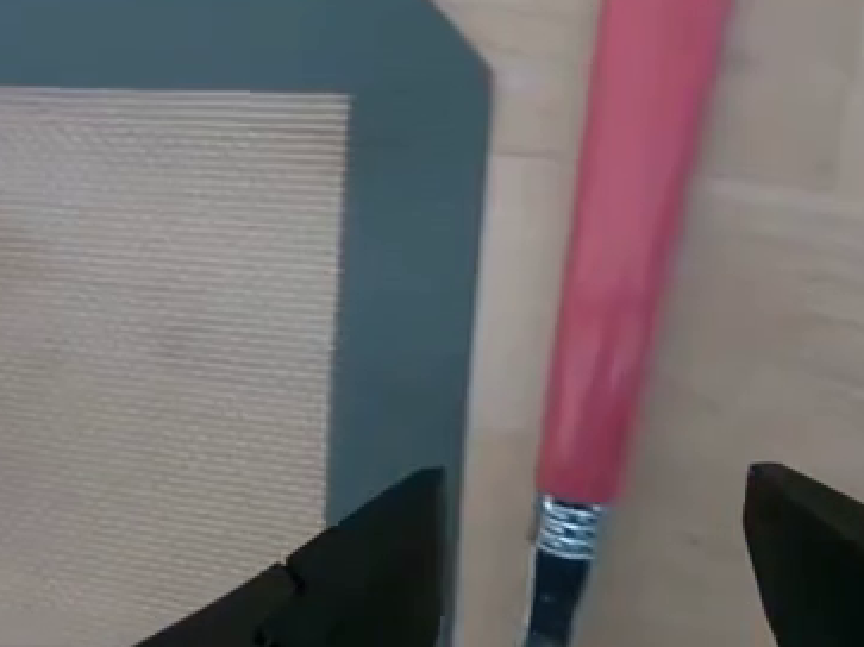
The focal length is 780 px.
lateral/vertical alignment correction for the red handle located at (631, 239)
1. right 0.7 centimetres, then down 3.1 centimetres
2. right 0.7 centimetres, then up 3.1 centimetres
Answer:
2. right 0.7 centimetres, then up 3.1 centimetres
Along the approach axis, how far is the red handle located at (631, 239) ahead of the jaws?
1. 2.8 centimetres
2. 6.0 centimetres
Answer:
1. 2.8 centimetres
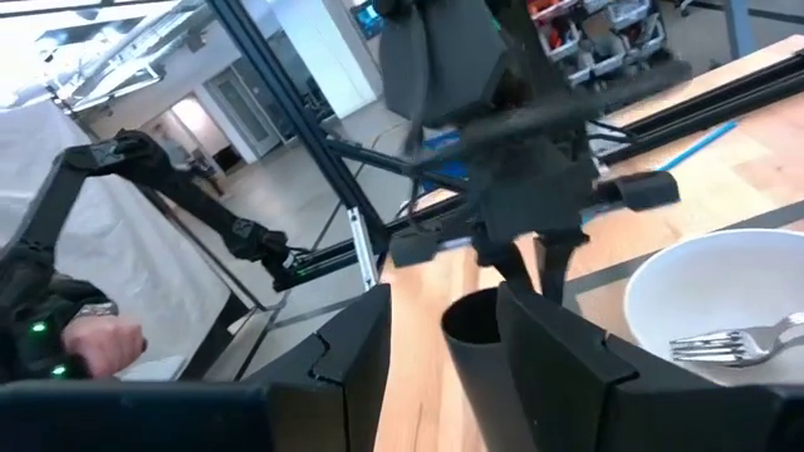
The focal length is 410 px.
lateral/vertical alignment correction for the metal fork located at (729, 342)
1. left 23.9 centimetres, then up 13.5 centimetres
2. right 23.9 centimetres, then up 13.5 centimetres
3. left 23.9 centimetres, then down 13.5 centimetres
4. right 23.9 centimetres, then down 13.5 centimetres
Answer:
4. right 23.9 centimetres, then down 13.5 centimetres
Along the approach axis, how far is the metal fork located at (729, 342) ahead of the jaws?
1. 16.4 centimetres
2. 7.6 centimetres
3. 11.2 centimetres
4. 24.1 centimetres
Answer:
1. 16.4 centimetres
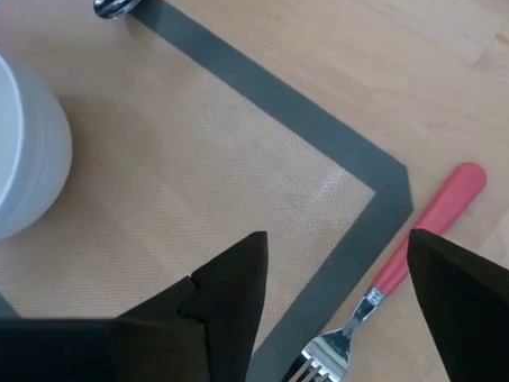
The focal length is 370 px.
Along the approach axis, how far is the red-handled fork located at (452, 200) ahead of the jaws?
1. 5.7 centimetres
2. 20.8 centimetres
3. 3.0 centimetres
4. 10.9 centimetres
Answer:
4. 10.9 centimetres
